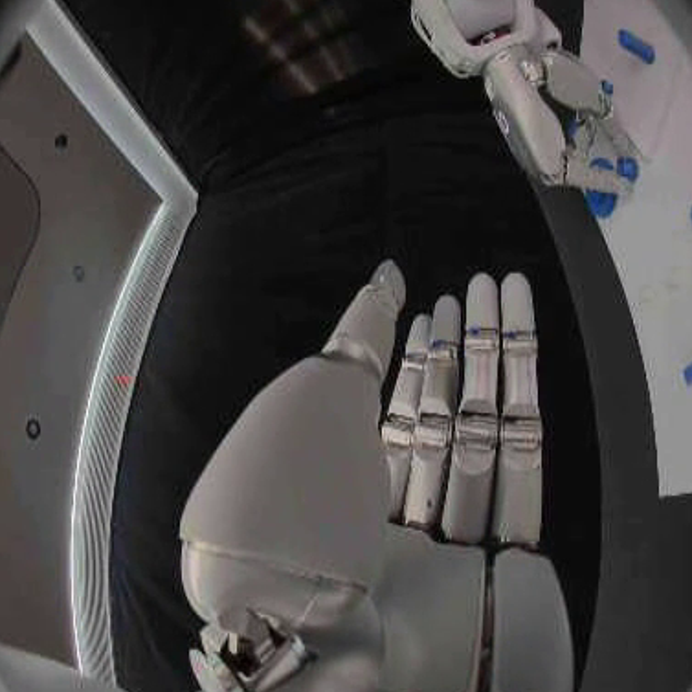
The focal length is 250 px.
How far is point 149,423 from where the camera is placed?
89.8 cm

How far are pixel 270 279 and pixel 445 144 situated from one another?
89.2cm

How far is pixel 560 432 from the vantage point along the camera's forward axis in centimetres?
46.0

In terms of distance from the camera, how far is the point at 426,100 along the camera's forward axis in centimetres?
108.7

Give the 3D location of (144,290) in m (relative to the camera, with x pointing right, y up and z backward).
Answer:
(-1.110, 0.269, -1.123)

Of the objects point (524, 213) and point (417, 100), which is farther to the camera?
point (417, 100)

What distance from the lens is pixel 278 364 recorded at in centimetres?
78.4

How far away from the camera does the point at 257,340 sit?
33.43 inches

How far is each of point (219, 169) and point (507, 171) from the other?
5.318 ft

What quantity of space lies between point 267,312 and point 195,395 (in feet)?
1.248

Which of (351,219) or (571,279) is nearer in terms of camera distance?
(571,279)

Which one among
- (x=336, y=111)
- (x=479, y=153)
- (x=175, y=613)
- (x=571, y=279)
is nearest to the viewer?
(x=571, y=279)

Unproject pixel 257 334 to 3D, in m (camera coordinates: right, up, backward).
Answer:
(-0.309, 0.035, -0.857)

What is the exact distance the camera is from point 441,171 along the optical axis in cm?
88.9

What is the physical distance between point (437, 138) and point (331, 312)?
849mm

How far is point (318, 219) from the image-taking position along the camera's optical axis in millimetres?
984

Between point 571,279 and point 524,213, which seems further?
point 524,213

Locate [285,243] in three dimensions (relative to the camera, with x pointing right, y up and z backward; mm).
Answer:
(-247, 340, -993)

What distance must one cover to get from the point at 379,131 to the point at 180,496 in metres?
1.563

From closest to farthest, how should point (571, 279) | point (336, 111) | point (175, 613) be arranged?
point (571, 279)
point (175, 613)
point (336, 111)

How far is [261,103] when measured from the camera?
3.785 feet

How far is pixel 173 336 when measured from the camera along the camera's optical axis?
40.73 inches

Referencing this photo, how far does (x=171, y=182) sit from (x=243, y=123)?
50.8cm
